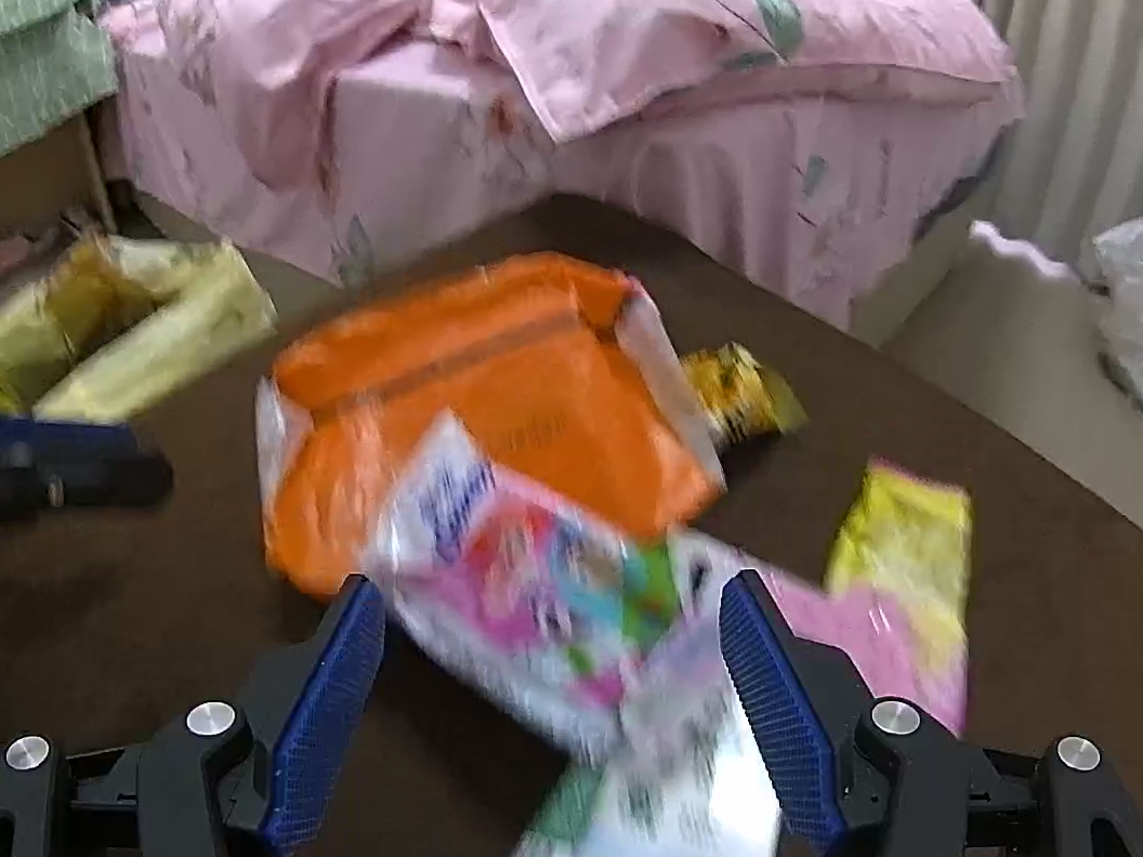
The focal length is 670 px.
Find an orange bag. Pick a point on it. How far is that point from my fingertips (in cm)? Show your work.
Where the fingertips would meet: at (556, 604), depth ≈ 12.9 cm
Orange bag: at (552, 358), depth ≈ 21.6 cm
Forward = object depth − fingertip depth = 21.6 − 12.9 = 8.7 cm
Right of the fingertips ≈ -0.1 cm
Down from the fingertips ≈ -5.6 cm
Total distance = √(forward² + right² + down²) = √(8.7² + (-0.1)² + (-5.6)²) = 10.3 cm
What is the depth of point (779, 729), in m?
0.08
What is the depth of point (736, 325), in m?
0.35
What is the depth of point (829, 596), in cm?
22.6
